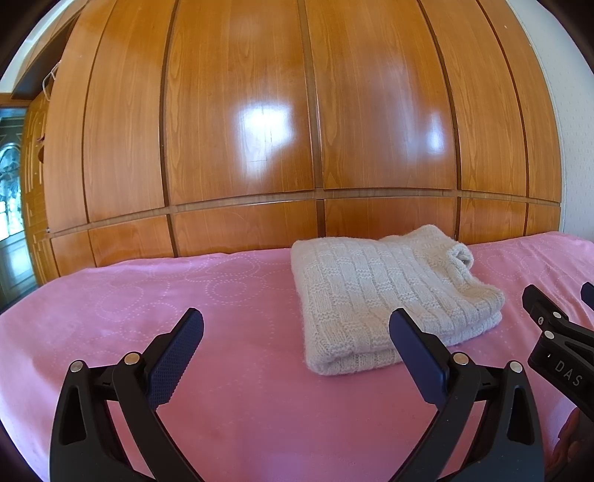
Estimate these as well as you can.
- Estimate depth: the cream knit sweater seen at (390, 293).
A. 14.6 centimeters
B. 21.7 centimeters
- B
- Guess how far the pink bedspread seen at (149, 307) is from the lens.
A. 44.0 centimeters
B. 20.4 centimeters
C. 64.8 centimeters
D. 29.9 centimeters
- D
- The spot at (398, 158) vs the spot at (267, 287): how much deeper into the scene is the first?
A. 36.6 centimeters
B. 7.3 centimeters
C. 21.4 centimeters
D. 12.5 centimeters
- D
